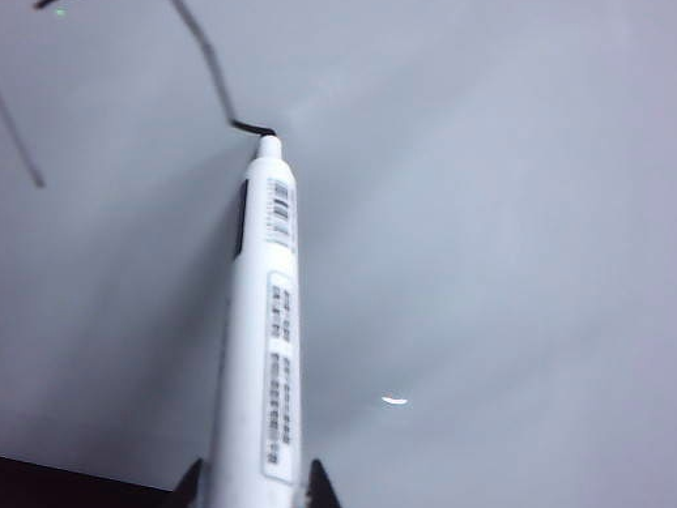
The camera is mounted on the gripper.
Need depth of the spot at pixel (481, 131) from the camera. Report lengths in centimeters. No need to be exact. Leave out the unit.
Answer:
16
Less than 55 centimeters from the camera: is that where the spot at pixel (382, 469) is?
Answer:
Yes
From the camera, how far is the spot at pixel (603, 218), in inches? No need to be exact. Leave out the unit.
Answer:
7
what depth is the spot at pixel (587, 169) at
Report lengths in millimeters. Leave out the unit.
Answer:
159
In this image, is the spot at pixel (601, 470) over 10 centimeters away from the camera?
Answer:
Yes
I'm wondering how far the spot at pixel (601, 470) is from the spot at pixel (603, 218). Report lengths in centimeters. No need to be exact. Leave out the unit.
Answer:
12
